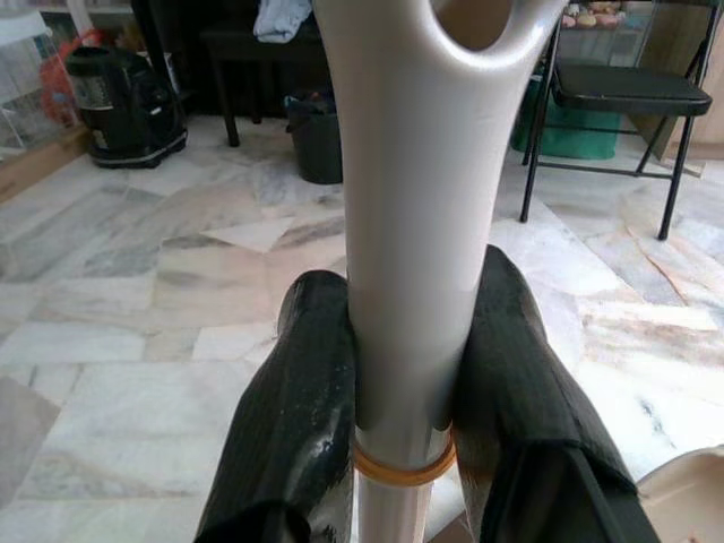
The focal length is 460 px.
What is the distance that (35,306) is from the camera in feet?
3.745

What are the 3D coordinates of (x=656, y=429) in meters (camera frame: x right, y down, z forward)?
(0.538, 0.296, 0.850)

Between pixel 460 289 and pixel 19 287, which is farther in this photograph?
pixel 19 287

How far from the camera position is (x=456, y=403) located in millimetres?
78

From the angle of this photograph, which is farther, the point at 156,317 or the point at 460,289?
the point at 156,317

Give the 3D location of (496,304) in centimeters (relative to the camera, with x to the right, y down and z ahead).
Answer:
(2.2, 0.6, 7.7)

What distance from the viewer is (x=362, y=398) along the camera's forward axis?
81mm

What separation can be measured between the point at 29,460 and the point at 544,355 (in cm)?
105.8

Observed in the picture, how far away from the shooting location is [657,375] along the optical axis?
0.947 m

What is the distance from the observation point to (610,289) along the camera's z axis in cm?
115.4

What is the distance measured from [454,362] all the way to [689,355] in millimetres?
1152

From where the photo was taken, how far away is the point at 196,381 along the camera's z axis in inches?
37.48

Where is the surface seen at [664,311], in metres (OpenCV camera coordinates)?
(0.708, 0.099, 1.088)

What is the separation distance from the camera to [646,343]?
1.012m

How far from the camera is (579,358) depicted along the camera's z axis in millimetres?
981

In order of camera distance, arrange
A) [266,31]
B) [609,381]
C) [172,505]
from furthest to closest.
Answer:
[266,31]
[609,381]
[172,505]

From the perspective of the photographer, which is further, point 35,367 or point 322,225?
point 322,225

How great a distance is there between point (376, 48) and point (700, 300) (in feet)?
4.408

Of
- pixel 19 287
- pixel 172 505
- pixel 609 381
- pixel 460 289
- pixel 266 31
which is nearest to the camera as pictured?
pixel 460 289

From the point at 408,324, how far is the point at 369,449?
34 millimetres

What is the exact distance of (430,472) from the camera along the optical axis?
9.3cm

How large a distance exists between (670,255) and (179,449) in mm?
1308

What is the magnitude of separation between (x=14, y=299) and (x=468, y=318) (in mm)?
1424
